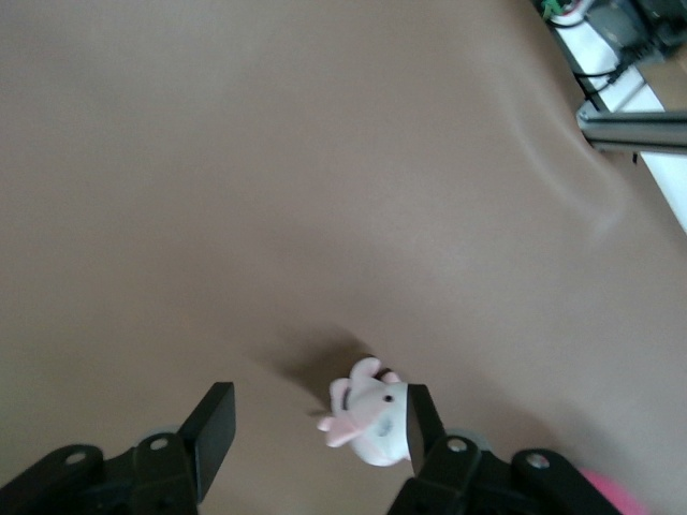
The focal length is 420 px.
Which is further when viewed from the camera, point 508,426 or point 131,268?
point 508,426

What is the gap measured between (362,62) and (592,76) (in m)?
0.369

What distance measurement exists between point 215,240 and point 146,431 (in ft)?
1.062

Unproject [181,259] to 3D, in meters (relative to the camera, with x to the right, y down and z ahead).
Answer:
(-0.222, -0.004, 0.558)

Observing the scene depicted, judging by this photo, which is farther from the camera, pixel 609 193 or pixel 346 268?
pixel 609 193

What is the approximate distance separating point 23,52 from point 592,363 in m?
0.956

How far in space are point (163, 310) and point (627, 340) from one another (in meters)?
0.794

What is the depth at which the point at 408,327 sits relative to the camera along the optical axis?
0.661 meters

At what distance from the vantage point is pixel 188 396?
0.625m

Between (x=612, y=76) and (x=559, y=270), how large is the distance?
309 millimetres

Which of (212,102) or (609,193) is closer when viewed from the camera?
(212,102)

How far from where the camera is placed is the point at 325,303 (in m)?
0.620

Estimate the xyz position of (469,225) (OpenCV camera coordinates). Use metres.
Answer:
(0.185, -0.055, 0.626)

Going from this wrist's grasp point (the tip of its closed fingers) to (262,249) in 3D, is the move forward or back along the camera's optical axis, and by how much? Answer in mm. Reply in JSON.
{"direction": "forward", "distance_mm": 411}

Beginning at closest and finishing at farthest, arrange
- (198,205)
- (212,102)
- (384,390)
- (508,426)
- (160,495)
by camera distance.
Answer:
(160,495) → (212,102) → (198,205) → (384,390) → (508,426)

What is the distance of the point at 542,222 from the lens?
65.0 cm

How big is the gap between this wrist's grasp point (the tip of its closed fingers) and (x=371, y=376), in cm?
48.8

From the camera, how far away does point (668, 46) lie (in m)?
0.583

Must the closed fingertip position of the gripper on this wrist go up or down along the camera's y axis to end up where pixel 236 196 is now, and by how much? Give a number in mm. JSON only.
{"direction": "up", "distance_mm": 148}

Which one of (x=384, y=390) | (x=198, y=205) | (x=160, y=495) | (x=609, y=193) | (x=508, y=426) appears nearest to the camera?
(x=160, y=495)

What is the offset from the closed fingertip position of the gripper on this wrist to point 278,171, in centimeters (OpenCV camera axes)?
(-7.9, -18.2, 38.3)

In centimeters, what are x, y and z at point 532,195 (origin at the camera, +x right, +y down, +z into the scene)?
(28.4, -10.1, 63.1)

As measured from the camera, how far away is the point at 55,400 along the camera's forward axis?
589 mm

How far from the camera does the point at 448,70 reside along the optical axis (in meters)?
0.548

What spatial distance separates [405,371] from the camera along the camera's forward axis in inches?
27.03

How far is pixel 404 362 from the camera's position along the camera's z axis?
68.1cm

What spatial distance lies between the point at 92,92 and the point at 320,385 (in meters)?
0.503
